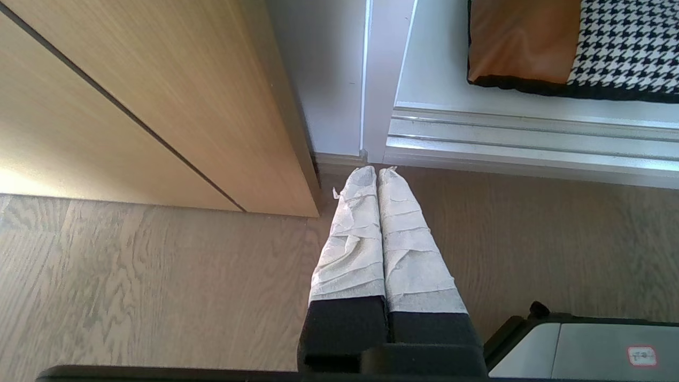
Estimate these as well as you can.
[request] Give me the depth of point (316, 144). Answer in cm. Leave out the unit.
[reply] 65.0
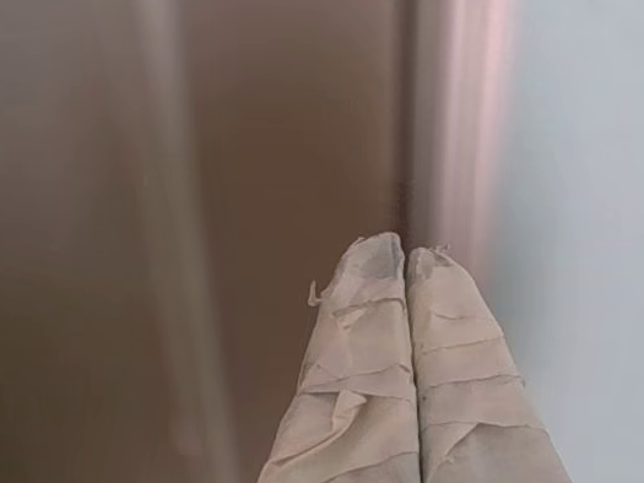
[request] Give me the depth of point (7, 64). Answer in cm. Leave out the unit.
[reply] 16.2
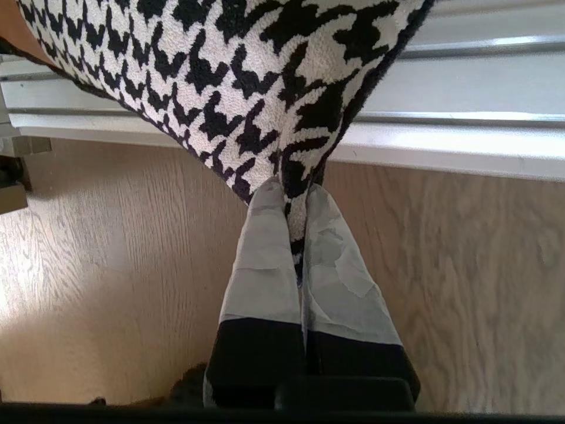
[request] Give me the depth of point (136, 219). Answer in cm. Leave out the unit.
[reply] 51.0
